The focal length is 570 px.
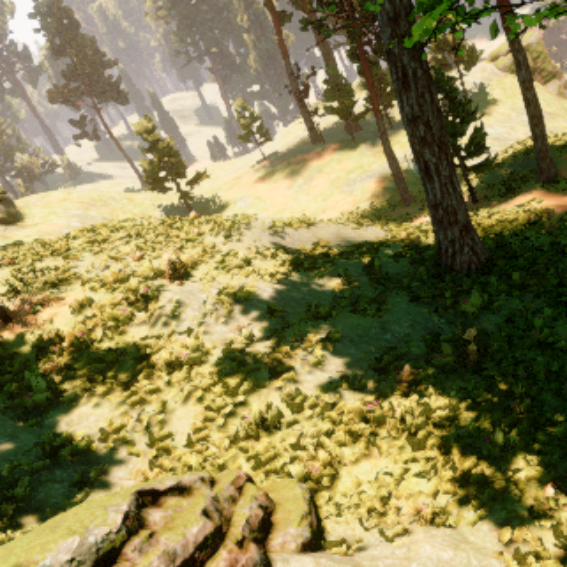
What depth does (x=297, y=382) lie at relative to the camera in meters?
10.3

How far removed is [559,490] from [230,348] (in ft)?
21.4

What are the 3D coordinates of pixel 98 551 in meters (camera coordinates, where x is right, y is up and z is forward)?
(-1.63, -2.46, 5.45)

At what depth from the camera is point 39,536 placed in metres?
5.85

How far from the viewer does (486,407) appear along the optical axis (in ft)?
29.6

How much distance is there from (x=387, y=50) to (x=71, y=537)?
1097 cm

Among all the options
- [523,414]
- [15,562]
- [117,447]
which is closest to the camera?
[15,562]

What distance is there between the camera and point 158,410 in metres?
10.1

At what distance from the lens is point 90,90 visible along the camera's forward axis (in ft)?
254

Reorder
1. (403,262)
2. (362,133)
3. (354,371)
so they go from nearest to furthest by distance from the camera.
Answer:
(354,371), (403,262), (362,133)

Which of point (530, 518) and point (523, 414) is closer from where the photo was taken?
point (530, 518)

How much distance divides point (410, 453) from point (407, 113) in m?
7.80

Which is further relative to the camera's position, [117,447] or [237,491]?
[117,447]

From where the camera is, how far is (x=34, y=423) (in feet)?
33.4

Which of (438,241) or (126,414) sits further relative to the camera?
(438,241)

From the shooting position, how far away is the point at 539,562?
6271mm

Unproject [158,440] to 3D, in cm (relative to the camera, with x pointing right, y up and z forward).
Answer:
(-195, -260, 970)

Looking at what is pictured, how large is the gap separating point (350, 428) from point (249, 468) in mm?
1681

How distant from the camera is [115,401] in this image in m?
10.5

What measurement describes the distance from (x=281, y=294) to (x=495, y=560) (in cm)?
804

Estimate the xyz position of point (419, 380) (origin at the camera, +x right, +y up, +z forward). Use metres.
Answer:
(2.58, -1.84, 10.22)

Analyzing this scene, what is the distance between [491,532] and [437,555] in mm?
1020

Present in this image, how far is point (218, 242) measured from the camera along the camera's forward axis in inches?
652
